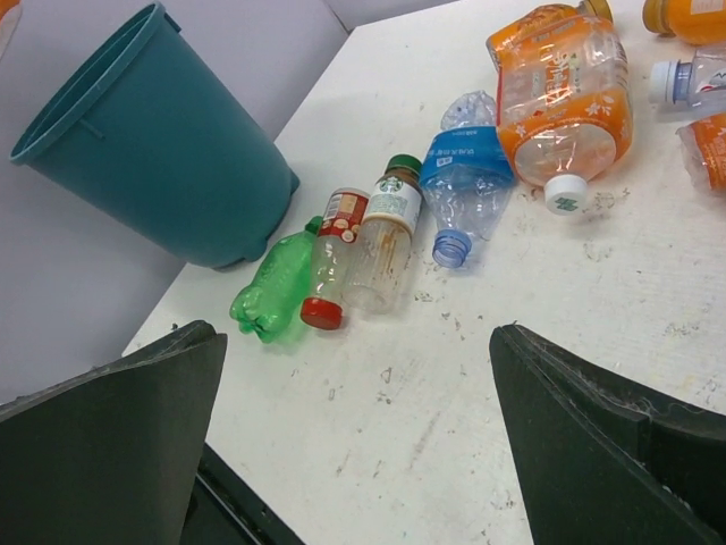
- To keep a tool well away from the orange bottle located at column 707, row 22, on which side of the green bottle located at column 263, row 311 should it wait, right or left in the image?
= left
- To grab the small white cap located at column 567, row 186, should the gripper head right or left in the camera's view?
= right
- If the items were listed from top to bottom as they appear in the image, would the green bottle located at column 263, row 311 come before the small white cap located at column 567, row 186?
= no
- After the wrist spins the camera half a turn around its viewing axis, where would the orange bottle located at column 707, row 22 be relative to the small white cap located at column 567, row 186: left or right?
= left
